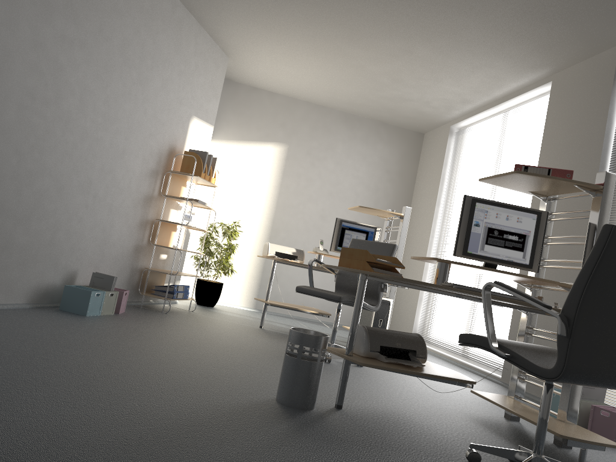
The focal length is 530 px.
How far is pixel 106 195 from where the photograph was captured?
4.61m

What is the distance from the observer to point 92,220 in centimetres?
450

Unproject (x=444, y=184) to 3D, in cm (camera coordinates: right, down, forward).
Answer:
(180, -61, 705)

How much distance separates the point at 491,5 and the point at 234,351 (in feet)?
10.8

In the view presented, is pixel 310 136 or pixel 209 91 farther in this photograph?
pixel 310 136

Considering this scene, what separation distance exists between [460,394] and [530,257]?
133cm

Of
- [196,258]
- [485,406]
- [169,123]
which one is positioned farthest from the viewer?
[196,258]

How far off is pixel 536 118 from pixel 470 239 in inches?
113

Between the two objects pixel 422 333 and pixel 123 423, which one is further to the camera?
pixel 422 333

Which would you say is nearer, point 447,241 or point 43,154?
point 43,154

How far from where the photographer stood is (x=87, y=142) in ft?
14.0

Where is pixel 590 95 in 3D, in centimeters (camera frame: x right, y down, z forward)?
(242, -116, 458)

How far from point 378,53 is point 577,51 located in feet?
6.05

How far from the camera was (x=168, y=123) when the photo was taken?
17.6 feet

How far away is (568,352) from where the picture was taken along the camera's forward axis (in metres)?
1.91

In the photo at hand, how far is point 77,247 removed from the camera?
4.36 metres

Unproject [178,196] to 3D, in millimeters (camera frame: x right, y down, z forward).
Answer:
(-1384, -369, 5694)

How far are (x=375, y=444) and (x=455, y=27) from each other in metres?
3.69

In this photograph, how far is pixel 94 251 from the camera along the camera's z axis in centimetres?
459

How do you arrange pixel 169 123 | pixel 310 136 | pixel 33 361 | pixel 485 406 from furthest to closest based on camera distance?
pixel 310 136
pixel 169 123
pixel 485 406
pixel 33 361

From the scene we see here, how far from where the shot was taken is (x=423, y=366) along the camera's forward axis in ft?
9.49

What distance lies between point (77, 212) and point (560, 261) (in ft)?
11.7

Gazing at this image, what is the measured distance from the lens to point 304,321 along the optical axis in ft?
23.5
